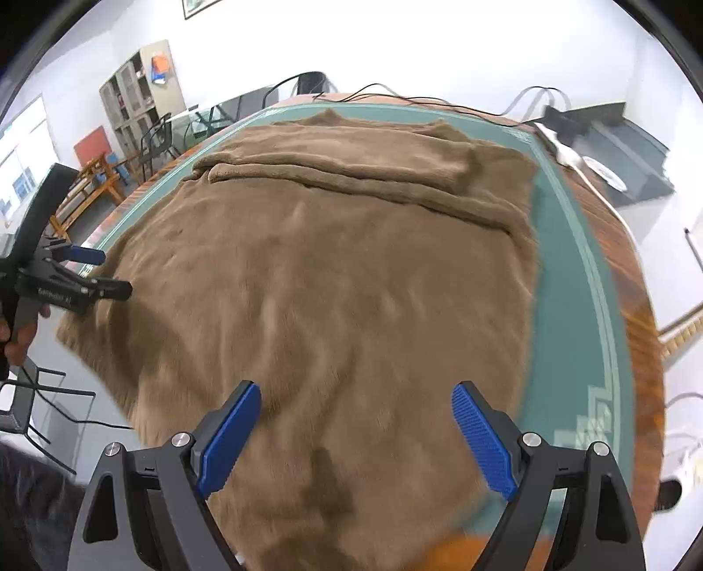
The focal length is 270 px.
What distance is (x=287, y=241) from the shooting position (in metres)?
0.236

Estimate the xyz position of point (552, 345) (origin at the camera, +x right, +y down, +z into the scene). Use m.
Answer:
(0.157, 0.028, 0.175)

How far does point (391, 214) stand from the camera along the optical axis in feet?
0.815

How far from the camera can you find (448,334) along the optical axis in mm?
176

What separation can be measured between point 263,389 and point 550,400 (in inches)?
7.80

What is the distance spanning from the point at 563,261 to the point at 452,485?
0.821ft

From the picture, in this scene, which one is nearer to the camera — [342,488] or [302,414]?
[342,488]

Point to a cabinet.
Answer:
[140,88]

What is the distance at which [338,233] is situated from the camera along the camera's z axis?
0.778ft

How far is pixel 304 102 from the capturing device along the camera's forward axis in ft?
2.137

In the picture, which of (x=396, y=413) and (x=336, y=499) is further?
(x=396, y=413)

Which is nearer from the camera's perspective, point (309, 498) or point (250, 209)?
point (309, 498)

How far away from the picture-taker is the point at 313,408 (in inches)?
5.98

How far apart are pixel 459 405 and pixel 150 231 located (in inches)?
15.45

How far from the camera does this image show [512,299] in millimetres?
186

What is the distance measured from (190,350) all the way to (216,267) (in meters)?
0.084

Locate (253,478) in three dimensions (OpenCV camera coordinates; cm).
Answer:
(-5.9, 9.6, 12.5)

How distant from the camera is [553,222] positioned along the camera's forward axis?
0.868 ft
